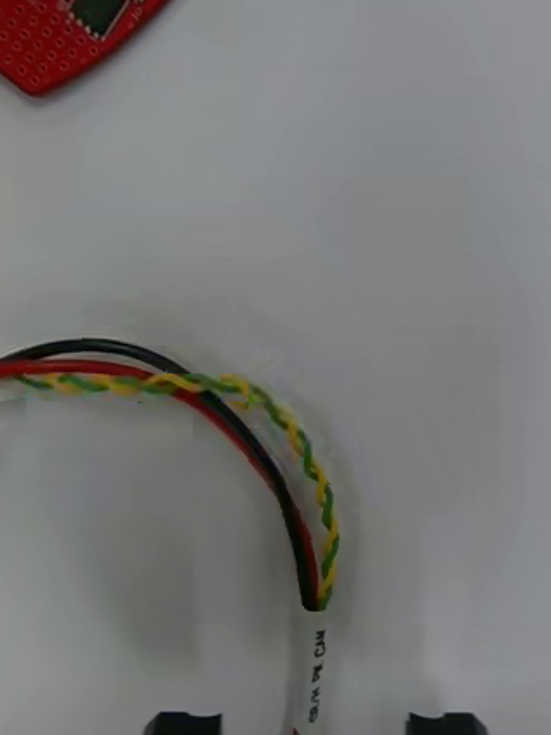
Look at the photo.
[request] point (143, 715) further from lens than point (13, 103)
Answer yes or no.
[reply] Yes
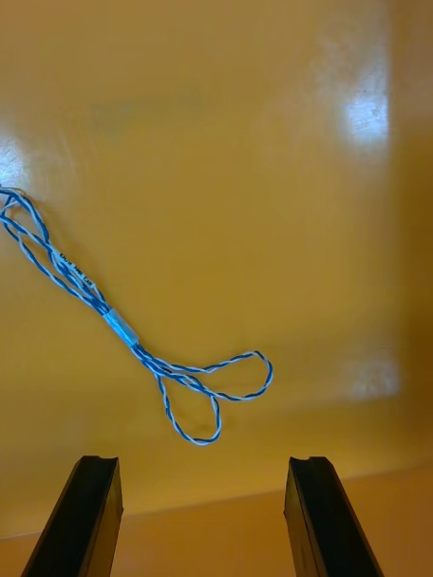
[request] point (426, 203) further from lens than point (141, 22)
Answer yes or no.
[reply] Yes
